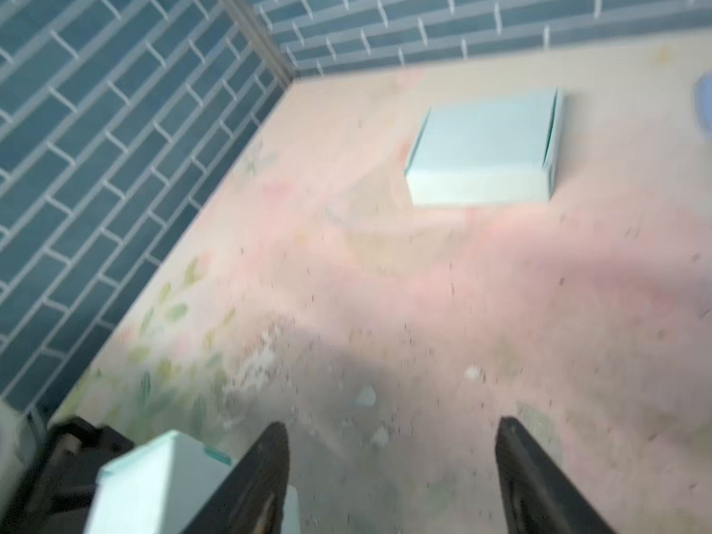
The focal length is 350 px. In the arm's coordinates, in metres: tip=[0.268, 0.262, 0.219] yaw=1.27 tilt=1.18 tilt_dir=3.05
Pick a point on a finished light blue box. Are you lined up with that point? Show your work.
Finished light blue box: at (483, 149)
Spot straight below the gripper: (520, 494)
Gap right in the image ≈ 0.036 m, after correcting for the viewing angle (in raw pixels, the point is left of the landing spot)
Gap up in the image ≈ 0.274 m
Image right, in the arm's axes = (cos(yaw), sin(yaw)) = (cos(1.27), sin(1.27)) = (0.296, 0.955)
Image up, in the arm's axes = (-sin(yaw), cos(yaw)) = (-0.955, 0.296)
Move = gap right · image right + gap up · image up = 0.036 · (0.296, 0.955) + 0.274 · (-0.955, 0.296) = (-0.251, 0.115) m
Goal = tip + move = (0.268, 0.262) + (-0.251, 0.115) = (0.017, 0.377) m
Length of the move = √((-0.251)² + 0.115²) = 0.276 m
Lined up (within 0.02 m)? 0.276 ≥ 0.02, so no
